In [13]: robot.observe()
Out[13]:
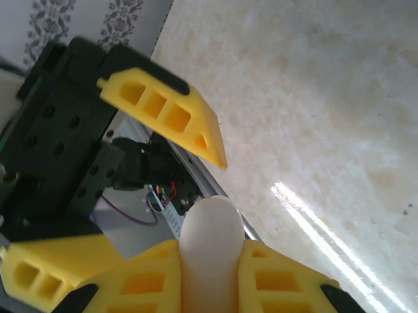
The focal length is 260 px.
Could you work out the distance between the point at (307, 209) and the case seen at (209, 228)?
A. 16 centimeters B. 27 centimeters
B. 27 centimeters
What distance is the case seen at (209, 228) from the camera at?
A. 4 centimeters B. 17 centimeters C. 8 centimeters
C. 8 centimeters
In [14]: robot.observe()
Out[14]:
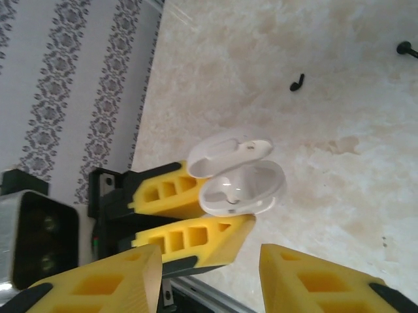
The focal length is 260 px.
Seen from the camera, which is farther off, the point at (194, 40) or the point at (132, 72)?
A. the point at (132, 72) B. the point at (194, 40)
A. the point at (132, 72)
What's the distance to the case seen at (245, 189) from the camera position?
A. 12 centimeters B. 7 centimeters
A. 12 centimeters
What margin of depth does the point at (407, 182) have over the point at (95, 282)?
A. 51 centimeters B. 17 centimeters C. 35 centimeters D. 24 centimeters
D. 24 centimeters
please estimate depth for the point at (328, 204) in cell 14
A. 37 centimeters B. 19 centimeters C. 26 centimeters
A. 37 centimeters
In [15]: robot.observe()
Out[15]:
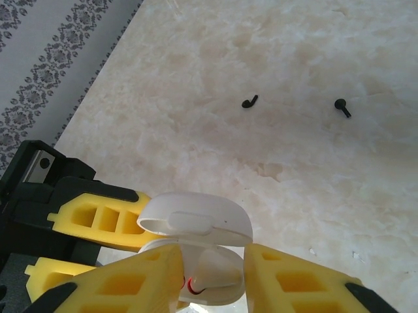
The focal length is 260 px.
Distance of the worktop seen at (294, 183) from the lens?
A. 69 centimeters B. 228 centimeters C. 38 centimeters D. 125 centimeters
C. 38 centimeters
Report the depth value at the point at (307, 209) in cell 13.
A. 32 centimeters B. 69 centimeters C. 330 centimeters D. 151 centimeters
A. 32 centimeters
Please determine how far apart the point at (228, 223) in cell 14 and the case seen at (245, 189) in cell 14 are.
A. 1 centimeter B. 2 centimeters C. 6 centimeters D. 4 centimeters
B. 2 centimeters
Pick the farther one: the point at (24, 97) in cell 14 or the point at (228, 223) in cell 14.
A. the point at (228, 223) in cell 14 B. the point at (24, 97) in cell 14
B. the point at (24, 97) in cell 14
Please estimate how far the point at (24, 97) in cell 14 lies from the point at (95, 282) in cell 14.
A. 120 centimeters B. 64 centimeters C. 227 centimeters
B. 64 centimeters
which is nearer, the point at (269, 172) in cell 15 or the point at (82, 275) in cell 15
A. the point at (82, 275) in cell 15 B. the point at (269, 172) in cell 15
A. the point at (82, 275) in cell 15
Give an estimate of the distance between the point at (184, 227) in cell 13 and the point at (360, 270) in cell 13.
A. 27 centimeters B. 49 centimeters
A. 27 centimeters
